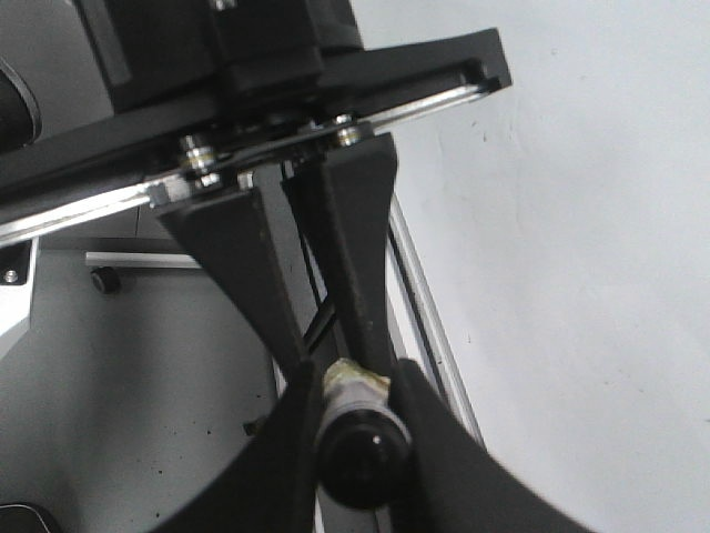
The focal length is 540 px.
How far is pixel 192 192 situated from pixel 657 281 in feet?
0.734

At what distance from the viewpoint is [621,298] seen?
0.275m

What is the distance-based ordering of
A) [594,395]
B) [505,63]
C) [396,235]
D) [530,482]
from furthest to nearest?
[396,235] > [530,482] > [594,395] > [505,63]

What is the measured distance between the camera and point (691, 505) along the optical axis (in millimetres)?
239

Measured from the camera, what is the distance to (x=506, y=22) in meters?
0.363

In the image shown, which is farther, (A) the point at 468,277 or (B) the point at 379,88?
(A) the point at 468,277

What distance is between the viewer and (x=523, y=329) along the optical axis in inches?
13.32

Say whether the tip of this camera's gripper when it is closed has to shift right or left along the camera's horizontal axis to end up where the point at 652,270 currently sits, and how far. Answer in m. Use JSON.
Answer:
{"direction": "right", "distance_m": 0.139}

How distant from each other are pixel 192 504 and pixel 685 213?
0.821 feet

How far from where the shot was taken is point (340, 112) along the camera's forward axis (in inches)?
5.48

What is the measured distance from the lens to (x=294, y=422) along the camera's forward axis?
0.281 ft

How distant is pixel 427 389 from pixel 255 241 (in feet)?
0.187

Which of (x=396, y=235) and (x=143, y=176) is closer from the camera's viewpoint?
(x=143, y=176)

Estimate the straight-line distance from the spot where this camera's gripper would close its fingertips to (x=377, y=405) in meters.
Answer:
0.030

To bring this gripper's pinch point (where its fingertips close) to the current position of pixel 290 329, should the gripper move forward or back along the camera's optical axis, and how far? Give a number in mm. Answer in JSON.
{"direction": "forward", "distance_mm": 23}

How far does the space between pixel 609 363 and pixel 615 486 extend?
61 millimetres

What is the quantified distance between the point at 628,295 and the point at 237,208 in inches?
8.61

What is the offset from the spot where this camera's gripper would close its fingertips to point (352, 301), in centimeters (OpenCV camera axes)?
(-0.3, -1.9, 3.2)

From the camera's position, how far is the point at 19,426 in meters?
1.005

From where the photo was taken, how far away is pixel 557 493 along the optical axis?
0.310 m

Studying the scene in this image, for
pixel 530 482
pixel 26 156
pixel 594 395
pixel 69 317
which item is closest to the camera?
pixel 26 156

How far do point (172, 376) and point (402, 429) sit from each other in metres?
1.192

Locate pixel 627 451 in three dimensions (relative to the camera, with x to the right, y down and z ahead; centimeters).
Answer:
(13.2, 9.7, 27.0)

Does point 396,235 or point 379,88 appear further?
point 396,235

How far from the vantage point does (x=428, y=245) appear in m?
0.442

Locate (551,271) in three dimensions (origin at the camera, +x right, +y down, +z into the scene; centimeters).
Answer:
(11.2, 1.0, 31.8)

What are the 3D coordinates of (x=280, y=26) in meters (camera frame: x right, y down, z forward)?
(-0.016, -0.047, 0.113)
